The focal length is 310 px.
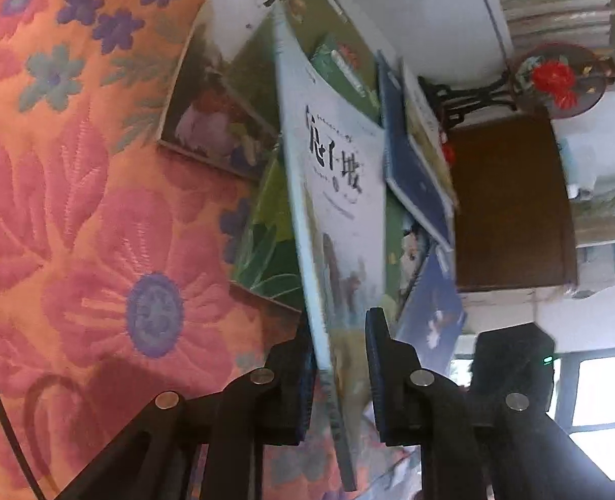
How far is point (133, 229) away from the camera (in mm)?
120

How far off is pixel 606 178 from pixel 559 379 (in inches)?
48.83

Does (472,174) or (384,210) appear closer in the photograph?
(384,210)

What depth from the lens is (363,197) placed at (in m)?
0.22

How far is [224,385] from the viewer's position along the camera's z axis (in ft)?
0.49

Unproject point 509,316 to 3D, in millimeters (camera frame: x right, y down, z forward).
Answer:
(1114, 390, 1449)

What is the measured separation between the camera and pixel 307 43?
0.671ft

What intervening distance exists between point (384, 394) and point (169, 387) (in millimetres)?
102

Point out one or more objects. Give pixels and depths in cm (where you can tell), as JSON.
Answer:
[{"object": "rabbit book", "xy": [340, 203], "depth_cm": 19.2}, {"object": "flowered quilt", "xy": [65, 203]}]

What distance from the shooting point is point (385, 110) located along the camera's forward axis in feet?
0.93

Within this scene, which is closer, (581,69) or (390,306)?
(390,306)

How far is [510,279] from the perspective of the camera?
1.576ft

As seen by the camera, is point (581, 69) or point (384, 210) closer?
point (384, 210)

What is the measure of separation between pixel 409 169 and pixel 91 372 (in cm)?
30.1

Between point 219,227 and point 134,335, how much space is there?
0.227ft

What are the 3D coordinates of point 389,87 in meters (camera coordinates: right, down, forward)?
(0.092, -0.189, 0.318)

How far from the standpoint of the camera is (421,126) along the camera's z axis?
1.275 feet

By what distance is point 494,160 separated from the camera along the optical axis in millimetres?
535
